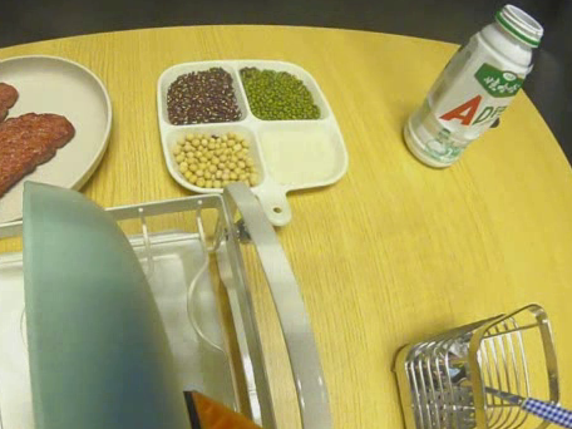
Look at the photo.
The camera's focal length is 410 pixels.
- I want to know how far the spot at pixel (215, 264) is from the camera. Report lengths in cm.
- about 27.6 centimetres
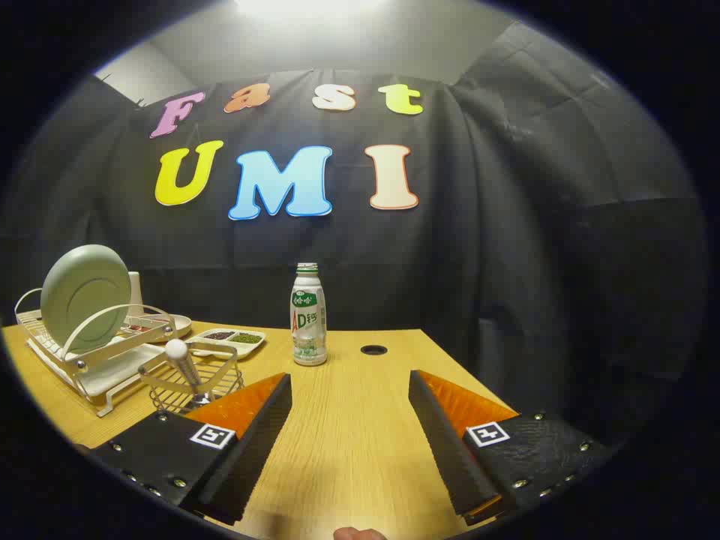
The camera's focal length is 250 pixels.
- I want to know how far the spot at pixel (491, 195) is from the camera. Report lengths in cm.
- about 67.5 centimetres
